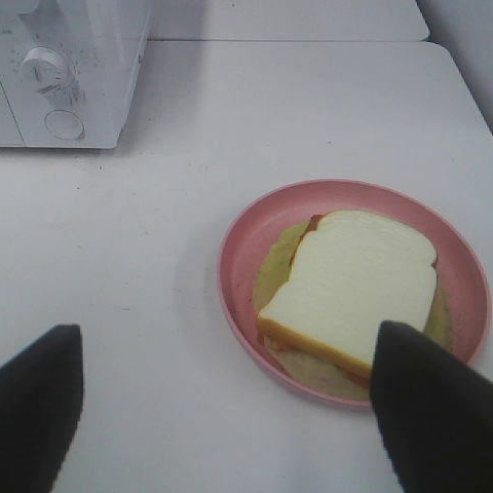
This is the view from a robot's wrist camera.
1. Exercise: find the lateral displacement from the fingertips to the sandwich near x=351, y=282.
9.4 cm right
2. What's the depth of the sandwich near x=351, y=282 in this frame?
37.0 cm
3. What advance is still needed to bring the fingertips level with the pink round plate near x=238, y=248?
29.9 cm
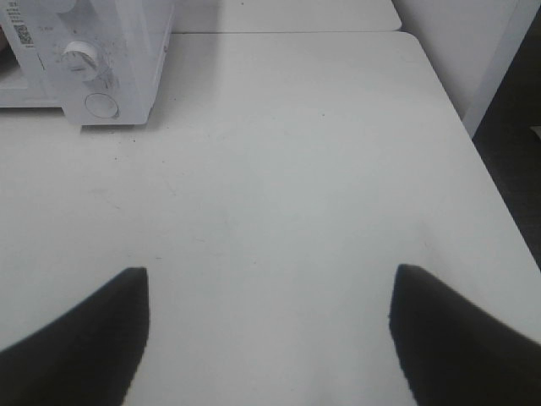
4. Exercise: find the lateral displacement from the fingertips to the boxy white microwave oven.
15.8 cm left
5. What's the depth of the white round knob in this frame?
42.7 cm
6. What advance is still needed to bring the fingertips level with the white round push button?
39.5 cm
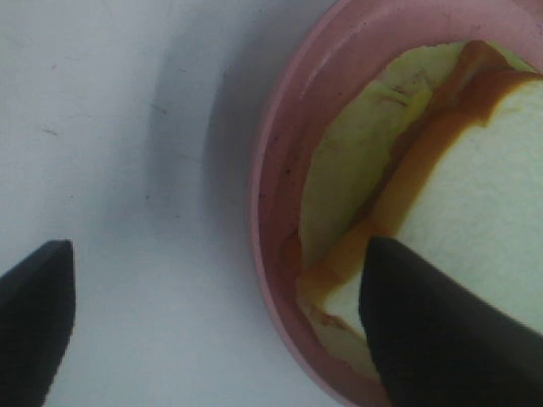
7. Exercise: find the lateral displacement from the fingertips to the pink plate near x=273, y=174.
2.5 cm right
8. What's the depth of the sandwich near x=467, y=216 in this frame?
19.0 cm
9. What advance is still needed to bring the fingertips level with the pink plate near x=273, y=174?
9.5 cm
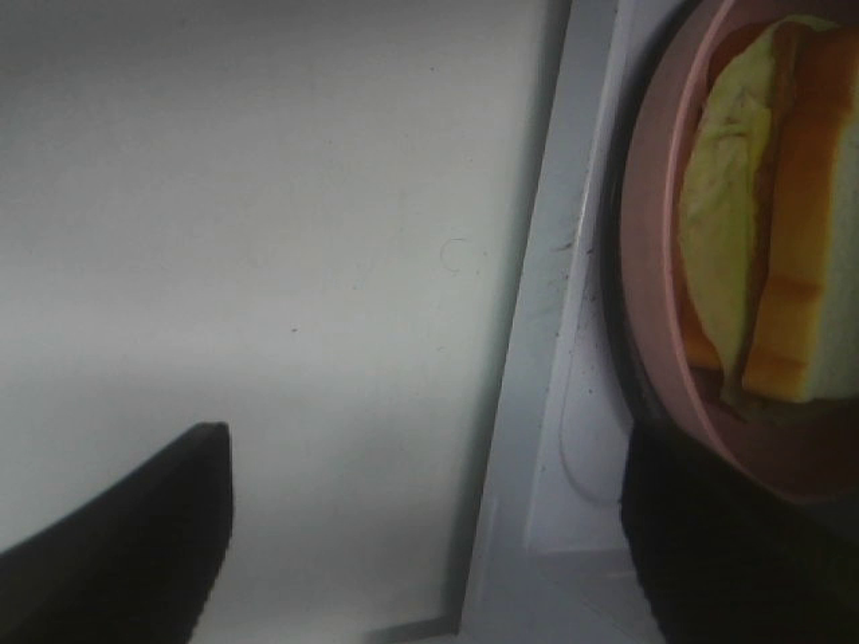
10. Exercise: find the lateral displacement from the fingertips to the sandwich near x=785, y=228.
12.1 cm right
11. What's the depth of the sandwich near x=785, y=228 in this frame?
22.6 cm
